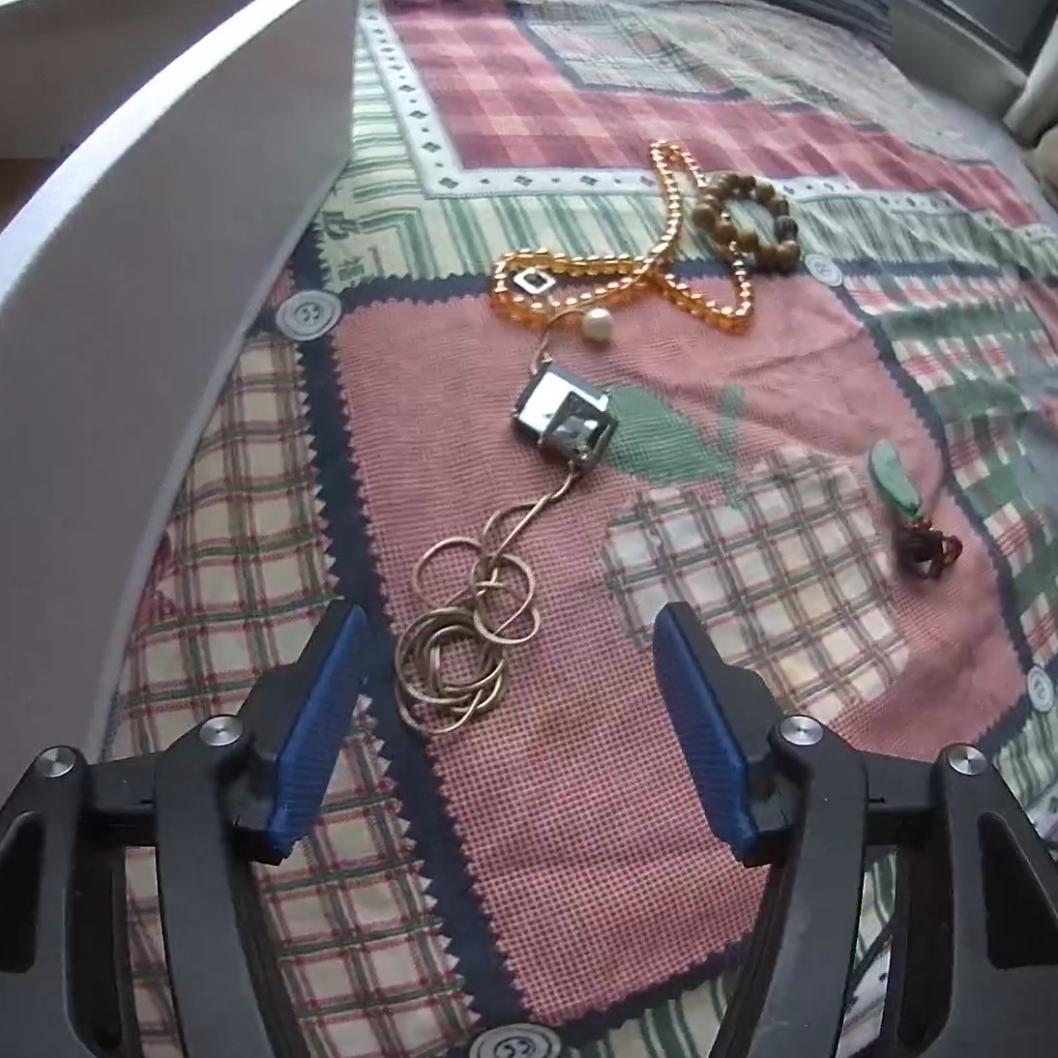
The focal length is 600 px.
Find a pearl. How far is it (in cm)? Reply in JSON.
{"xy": [597, 326], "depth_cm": 20.8}
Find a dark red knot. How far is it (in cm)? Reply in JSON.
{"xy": [927, 550], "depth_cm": 18.0}
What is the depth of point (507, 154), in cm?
26.3
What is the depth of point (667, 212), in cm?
25.7
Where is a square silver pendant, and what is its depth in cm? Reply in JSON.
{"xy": [563, 421], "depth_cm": 18.5}
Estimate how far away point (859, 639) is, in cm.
17.0
